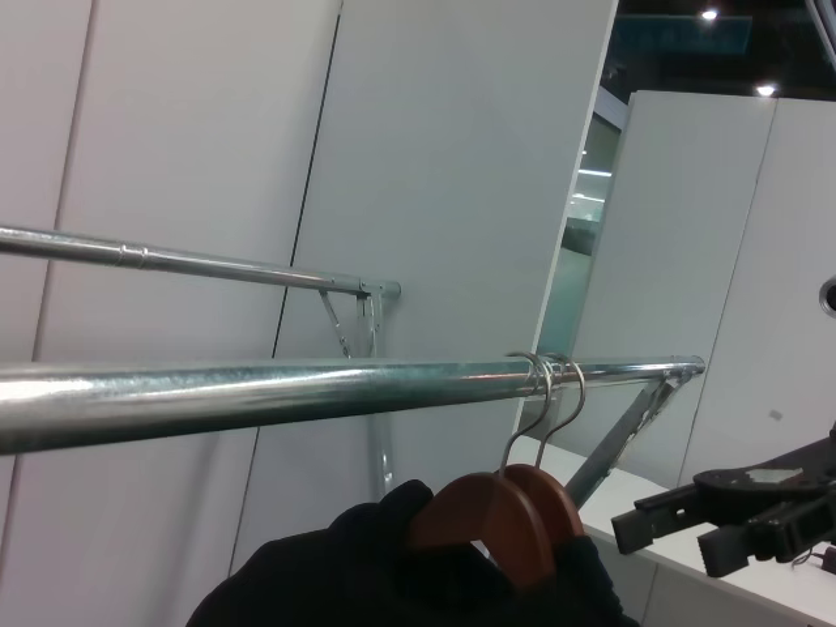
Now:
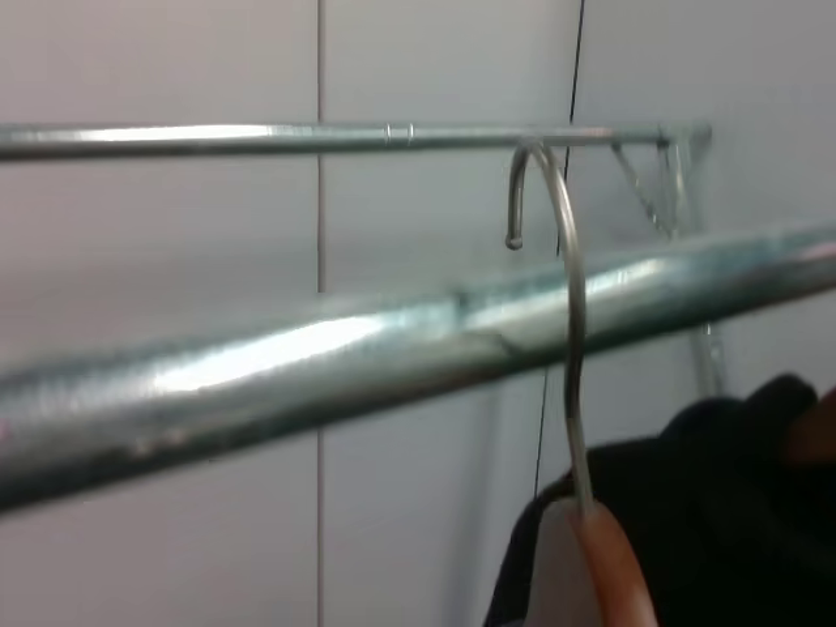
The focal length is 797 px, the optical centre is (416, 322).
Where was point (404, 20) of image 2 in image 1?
[150, 155]
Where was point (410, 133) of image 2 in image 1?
[144, 254]
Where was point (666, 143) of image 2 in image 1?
[364, 295]
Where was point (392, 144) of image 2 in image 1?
[126, 260]
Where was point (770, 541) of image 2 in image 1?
[385, 602]
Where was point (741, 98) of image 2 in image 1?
[424, 270]
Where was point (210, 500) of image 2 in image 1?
out of view
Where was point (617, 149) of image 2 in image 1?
[323, 294]
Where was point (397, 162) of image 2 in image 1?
[125, 275]
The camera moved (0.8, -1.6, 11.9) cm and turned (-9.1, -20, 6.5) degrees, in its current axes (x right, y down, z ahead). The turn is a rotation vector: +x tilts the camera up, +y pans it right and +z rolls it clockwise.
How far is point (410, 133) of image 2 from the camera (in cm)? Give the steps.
Same point in image 1: (144, 254)
Lens distortion: small
Without the rotation = (144, 254) rotated by (9.1, 20, -6.5) degrees = (416, 145)
Parallax in y = 145 − 133 = 12 px
Pixels from centre = 145 − 322 = -177 px
Depth = (focal length × move down − pixels from centre × move ahead) / parallax = (797 × (-1.6) − (-177) × 11.9) / 12 = (-1275.2 − (-2106.3)) / 12 = 831.1 / 12 = 69.3 cm
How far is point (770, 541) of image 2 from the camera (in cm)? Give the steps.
Same point in image 1: (385, 602)
Lens distortion: small
Without the rotation = (385, 602) rotated by (9.1, 20, -6.5) degrees = (693, 462)
Parallax in y = 462 − 541 = -79 px
Pixels from centre = 462 − 322 = 140 px
Depth = (focal length × move down − pixels from centre × move ahead) / parallax = (797 × (-1.6) − 140 × 11.9) / (-79) = (-1275.2 − 1666) / (-79) = -2941.2 / (-79) = 37.2 cm
